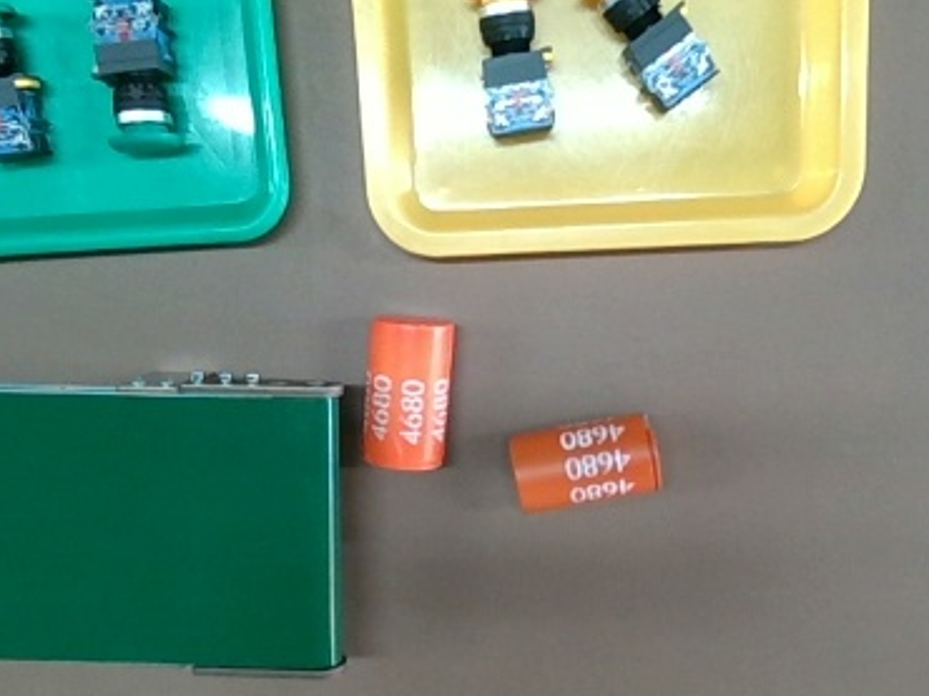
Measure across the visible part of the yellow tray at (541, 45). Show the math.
Real span ~ 26.7 cm
Endpoints: (357, 45), (867, 45)
Apparent span = 867 - 357 = 510 px
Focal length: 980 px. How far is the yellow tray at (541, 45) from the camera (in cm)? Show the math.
Depth = focal length * real span / apparent span = 980 * 26.7 / 510 = 51.3 cm
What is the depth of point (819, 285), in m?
0.549
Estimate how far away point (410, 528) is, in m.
0.583
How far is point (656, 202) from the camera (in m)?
0.541
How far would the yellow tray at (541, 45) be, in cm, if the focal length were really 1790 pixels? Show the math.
Depth = focal length * real span / apparent span = 1790 * 26.7 / 510 = 93.7 cm
